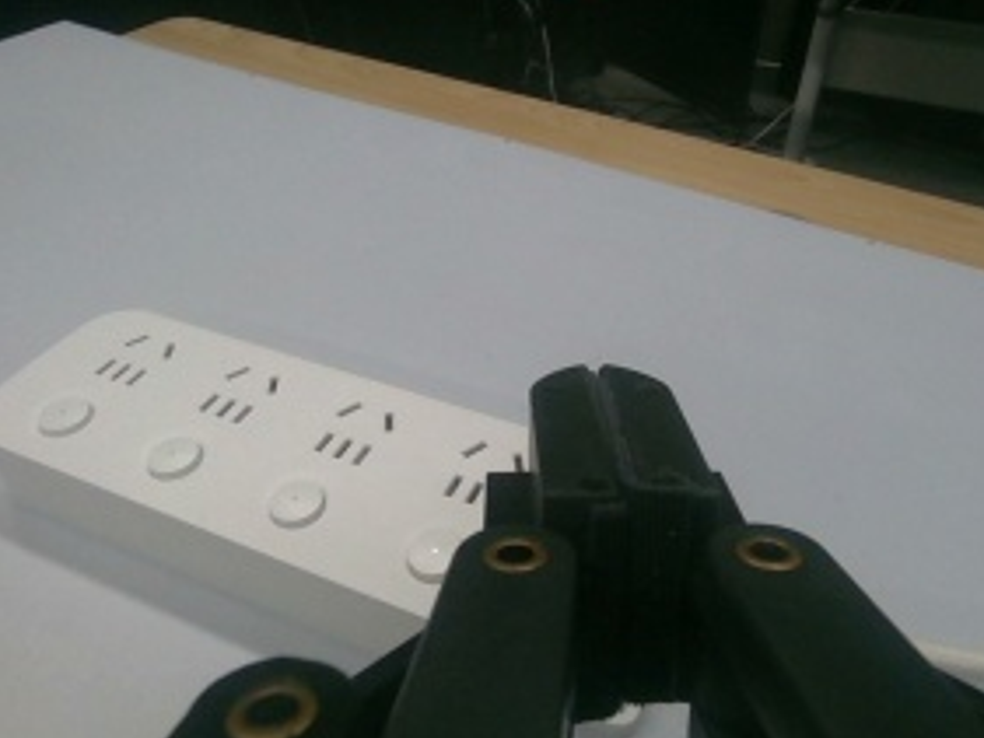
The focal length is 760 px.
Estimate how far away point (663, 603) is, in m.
0.08
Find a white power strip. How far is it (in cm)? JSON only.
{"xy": [260, 466], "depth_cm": 21.7}
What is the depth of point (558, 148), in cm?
45.4
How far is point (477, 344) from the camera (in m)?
0.30
